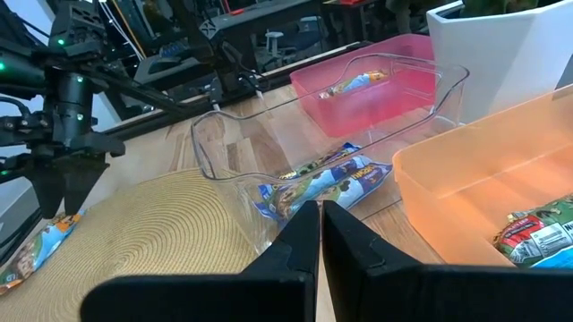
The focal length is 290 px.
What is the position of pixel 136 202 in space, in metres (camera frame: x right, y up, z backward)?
(-0.232, -0.061, -0.444)

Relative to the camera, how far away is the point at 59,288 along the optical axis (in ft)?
1.071

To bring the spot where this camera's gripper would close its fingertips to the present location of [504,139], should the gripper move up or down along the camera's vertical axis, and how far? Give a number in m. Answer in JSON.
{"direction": "up", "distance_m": 0.041}

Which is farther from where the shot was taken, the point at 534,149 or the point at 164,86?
the point at 164,86

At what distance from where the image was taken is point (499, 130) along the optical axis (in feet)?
0.891

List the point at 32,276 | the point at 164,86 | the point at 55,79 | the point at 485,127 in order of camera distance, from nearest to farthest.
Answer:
1. the point at 485,127
2. the point at 32,276
3. the point at 55,79
4. the point at 164,86

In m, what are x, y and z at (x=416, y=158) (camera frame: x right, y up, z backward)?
(0.115, 0.004, -0.259)

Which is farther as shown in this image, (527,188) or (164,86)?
(164,86)

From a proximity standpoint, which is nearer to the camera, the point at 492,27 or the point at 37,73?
the point at 492,27

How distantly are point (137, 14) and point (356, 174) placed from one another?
3661 millimetres

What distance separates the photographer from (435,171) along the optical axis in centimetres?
27.2

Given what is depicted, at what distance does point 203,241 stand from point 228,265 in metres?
0.057

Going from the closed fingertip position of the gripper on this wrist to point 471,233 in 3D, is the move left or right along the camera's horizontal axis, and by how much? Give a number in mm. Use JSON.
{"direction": "right", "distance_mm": 109}

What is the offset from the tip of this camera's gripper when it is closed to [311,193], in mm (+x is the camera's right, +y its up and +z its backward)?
(13, -13, -186)

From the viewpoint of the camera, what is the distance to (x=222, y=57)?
0.662 metres

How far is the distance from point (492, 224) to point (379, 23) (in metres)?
3.325

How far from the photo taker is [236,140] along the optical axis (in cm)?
53.4

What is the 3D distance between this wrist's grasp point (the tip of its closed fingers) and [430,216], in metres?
0.160

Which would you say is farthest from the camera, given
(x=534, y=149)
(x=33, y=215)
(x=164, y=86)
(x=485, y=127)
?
(x=164, y=86)

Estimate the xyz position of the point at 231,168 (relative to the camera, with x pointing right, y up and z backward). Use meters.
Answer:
(-0.088, -0.009, -0.453)

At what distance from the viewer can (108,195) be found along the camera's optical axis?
490 millimetres

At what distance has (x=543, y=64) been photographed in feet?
0.929

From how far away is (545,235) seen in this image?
0.626 feet

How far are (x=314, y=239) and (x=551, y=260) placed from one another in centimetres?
19.2

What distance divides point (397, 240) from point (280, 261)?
0.746 feet

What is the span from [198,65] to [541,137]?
3.213ft

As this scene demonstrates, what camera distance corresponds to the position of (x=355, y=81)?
1.469ft
